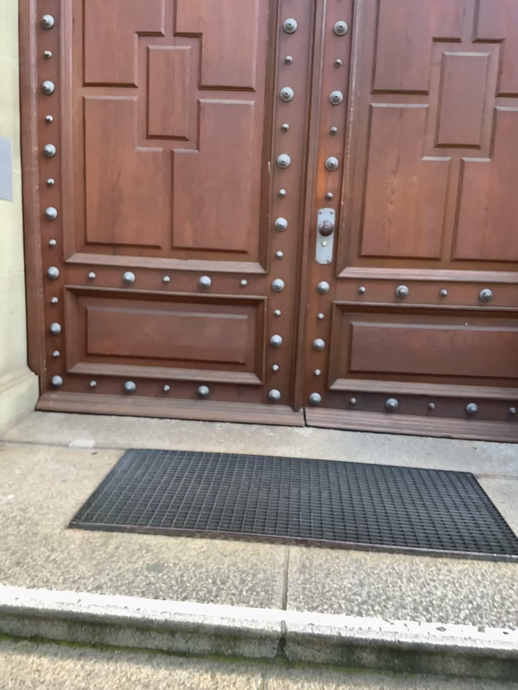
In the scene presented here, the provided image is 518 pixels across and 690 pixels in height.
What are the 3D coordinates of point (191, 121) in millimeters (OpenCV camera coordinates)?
(-331, -1080, 2900)

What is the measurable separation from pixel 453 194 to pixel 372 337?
814mm

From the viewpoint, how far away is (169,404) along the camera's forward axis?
3.12 m

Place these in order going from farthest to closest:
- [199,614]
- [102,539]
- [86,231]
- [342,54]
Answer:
1. [86,231]
2. [342,54]
3. [102,539]
4. [199,614]

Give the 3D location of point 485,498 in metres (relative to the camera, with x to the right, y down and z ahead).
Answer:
(0.90, 0.64, 2.29)

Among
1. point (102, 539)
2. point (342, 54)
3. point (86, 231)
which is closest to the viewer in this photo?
point (102, 539)

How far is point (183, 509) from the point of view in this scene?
2105 mm

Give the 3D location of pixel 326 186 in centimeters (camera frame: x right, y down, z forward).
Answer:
(34, -76, 291)

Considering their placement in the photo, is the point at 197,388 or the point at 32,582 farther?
the point at 197,388

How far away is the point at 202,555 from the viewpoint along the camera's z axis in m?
1.85

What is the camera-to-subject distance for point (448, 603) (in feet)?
5.47

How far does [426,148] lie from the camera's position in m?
2.85

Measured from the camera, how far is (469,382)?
9.90 ft

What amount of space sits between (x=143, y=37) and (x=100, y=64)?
0.25 meters

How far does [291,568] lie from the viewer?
1796 millimetres

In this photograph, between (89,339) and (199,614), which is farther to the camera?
(89,339)

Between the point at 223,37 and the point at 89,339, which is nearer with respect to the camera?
the point at 223,37

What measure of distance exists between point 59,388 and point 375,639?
2232 mm

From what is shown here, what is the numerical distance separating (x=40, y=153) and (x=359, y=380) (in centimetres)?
201

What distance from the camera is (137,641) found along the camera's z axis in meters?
1.65

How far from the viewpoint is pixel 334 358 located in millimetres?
3062

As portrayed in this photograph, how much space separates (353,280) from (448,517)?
1298mm

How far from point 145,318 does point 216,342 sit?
396mm
